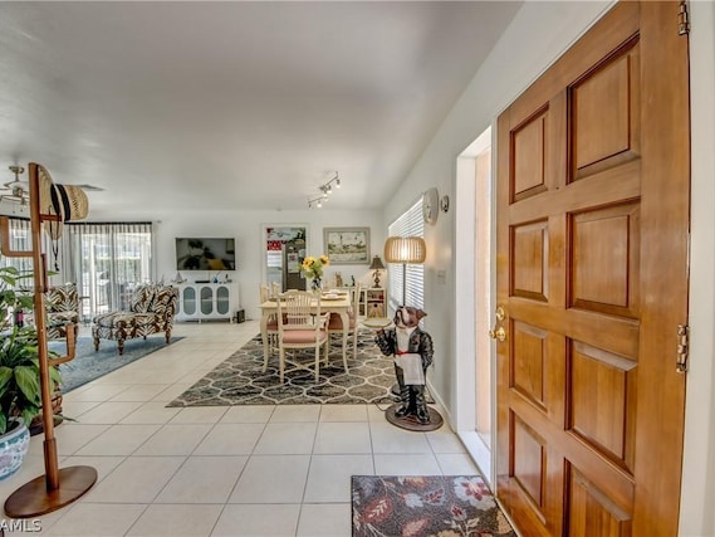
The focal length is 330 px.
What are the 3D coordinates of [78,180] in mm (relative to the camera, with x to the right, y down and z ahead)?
(-3655, -1153, 4255)

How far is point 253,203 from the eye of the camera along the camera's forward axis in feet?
20.1

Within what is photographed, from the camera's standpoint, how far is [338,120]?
8.32 feet

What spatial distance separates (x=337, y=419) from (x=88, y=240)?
7.22 m

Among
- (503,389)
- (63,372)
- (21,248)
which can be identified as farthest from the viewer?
(21,248)

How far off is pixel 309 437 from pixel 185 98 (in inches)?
97.4

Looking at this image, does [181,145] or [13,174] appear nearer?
[181,145]

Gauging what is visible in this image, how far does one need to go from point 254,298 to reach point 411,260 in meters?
4.90

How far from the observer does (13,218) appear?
5634 mm

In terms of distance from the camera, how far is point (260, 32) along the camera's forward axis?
1.54 metres

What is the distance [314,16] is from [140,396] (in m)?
3.38

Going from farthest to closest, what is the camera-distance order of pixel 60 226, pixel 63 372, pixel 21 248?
pixel 21 248
pixel 63 372
pixel 60 226

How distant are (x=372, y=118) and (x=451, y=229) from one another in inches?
41.3

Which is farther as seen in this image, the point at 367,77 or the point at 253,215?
the point at 253,215

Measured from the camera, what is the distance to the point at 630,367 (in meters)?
0.90

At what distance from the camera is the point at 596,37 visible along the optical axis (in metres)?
1.00

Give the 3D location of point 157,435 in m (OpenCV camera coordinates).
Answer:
(-1.46, 1.22, 2.37)

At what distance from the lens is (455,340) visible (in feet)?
7.67

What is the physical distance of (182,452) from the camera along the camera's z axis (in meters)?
2.17

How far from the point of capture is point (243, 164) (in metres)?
3.67

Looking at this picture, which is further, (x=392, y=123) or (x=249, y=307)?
(x=249, y=307)

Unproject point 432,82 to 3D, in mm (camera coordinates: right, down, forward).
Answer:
(462, -1144, 2020)

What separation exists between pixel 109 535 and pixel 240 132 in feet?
8.85
